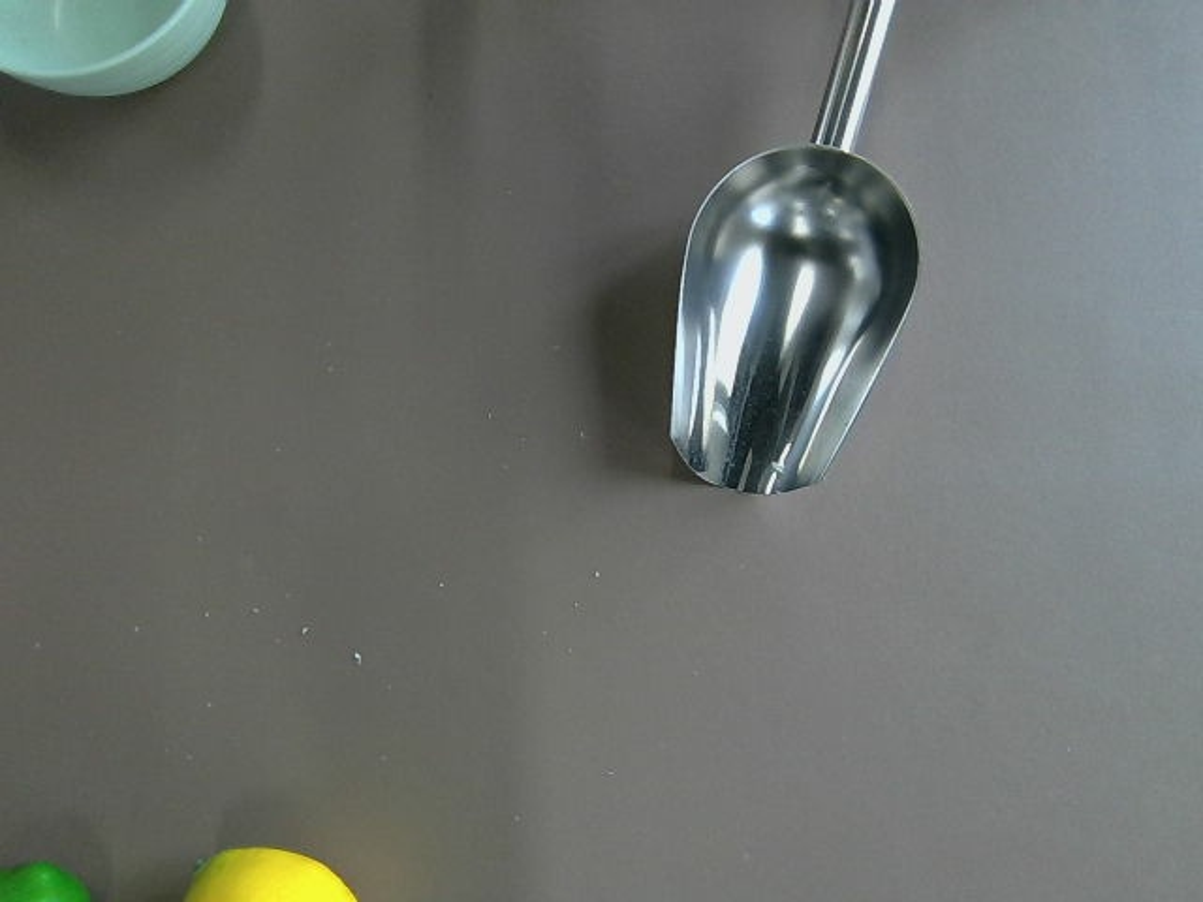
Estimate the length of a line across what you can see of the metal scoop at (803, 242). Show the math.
True size ~ 17.0 cm
Endpoints: (768, 493), (825, 93)
Size in the image = sqrt((825 - 768)**2 + (493 - 93)**2) = 404 px
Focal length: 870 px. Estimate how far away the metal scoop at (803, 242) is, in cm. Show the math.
Depth = focal length * true size / size in the image = 870 * 17.0 / 404 = 36.6 cm
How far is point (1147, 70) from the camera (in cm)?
40.5
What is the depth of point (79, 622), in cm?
39.3
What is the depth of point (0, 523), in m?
0.399
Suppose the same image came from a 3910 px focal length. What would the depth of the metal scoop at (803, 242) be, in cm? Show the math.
Depth = focal length * true size / size in the image = 3910 * 17.0 / 404 = 164.5 cm
